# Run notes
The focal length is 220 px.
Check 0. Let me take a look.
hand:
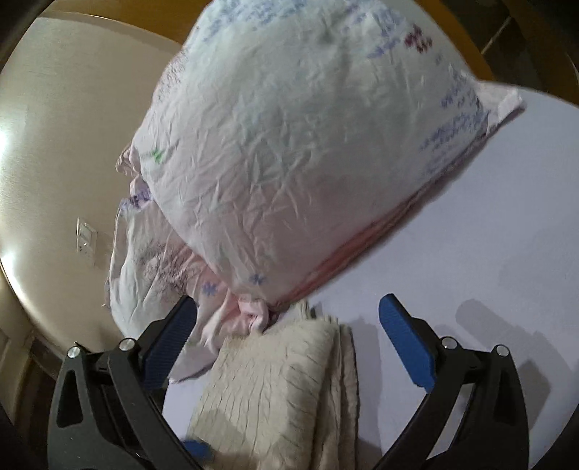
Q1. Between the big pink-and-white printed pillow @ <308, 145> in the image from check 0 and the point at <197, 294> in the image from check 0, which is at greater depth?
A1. point at <197, 294> in the image from check 0

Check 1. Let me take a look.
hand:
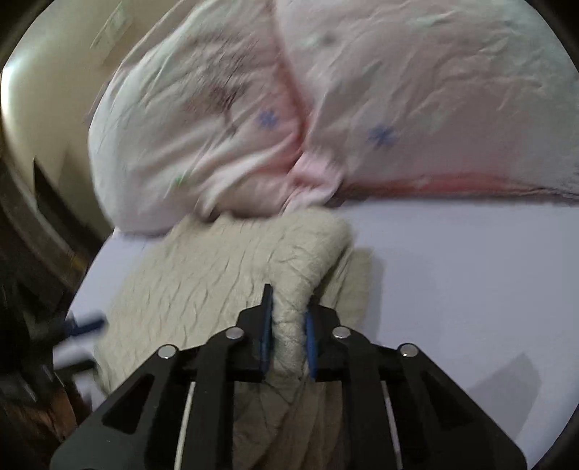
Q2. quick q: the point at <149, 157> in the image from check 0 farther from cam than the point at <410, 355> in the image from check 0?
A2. Yes

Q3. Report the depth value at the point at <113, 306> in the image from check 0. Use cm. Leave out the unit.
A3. 41.6

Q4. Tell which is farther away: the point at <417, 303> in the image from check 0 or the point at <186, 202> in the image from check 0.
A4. point at <186, 202> in the image from check 0

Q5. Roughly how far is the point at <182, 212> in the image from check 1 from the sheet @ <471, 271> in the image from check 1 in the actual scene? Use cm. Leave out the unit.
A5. 33.8

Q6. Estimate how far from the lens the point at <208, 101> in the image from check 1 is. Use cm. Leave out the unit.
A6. 20.0

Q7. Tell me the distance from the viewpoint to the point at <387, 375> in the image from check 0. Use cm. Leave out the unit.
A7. 13.7

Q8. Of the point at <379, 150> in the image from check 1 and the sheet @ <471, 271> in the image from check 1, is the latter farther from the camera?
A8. No

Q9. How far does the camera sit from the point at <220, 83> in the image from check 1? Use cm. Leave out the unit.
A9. 18.7

